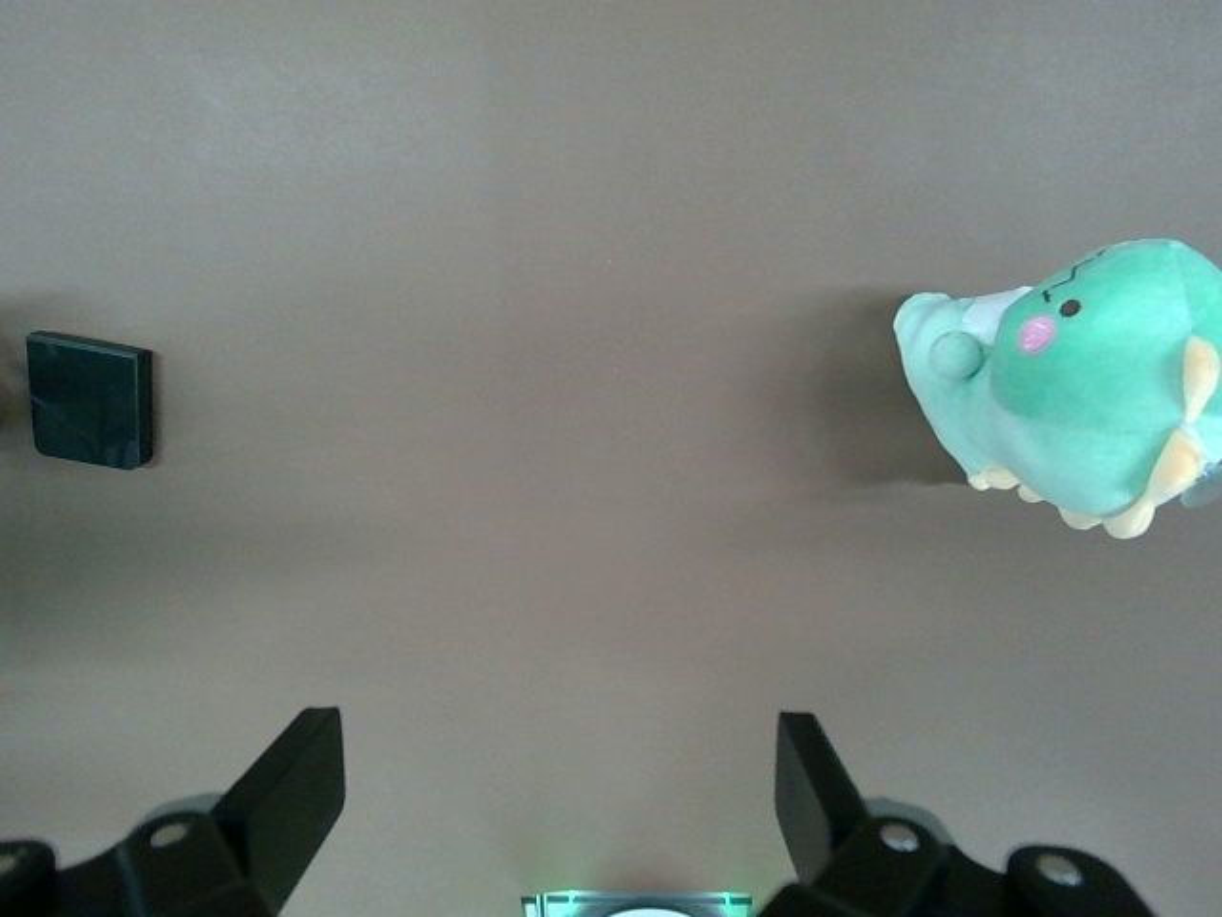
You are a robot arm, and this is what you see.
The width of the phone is 8.0 centimetres.
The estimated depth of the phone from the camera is 49.0 centimetres.
